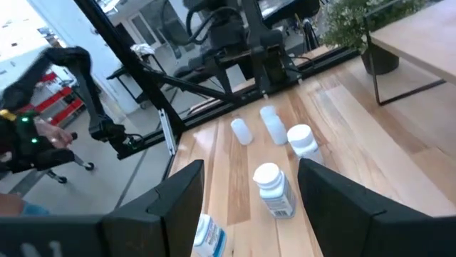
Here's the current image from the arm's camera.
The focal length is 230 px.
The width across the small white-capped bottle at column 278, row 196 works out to 49 millimeters.
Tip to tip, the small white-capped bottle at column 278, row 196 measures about 93 millimeters.
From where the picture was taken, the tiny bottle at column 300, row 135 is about 375 millimeters away.
